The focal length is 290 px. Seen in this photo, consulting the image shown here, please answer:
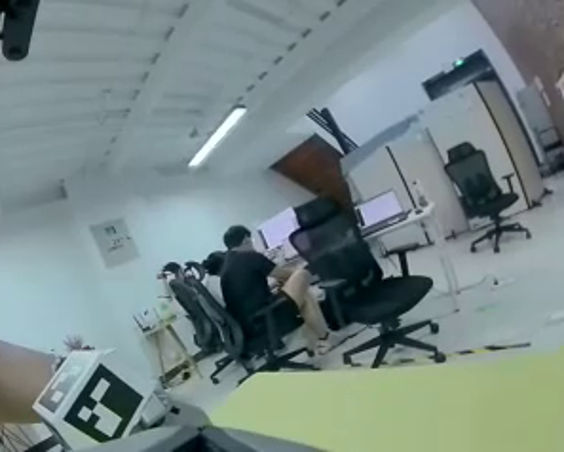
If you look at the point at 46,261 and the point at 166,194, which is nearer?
the point at 46,261

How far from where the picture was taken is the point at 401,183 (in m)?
4.43

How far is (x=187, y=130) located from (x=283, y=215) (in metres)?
1.80

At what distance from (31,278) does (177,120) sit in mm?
2593

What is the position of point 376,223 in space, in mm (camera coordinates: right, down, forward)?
(732, -34, 2302)

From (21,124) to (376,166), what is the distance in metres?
4.54

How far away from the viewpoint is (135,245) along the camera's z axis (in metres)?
3.30

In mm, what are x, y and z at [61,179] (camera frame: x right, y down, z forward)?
(-2700, -735, 2995)

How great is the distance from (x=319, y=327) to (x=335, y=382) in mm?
1932

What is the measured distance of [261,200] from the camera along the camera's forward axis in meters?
5.36

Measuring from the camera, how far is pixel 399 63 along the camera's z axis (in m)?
7.33

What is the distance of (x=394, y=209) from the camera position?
2283 mm

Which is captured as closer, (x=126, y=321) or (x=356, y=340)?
(x=356, y=340)

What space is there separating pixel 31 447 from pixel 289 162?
6.29 m

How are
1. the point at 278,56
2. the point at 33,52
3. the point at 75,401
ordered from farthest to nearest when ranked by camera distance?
the point at 278,56
the point at 33,52
the point at 75,401

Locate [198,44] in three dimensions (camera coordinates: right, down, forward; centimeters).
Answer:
(-66.6, -170.6, 247.9)

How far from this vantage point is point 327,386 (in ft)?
1.41

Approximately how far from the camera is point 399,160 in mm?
4349

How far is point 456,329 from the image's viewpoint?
5.717 ft

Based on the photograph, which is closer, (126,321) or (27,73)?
(27,73)

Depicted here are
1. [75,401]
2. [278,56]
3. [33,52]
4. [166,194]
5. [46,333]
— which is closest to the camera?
[75,401]

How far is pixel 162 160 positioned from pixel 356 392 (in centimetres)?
437.4

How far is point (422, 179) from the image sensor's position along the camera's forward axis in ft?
13.87
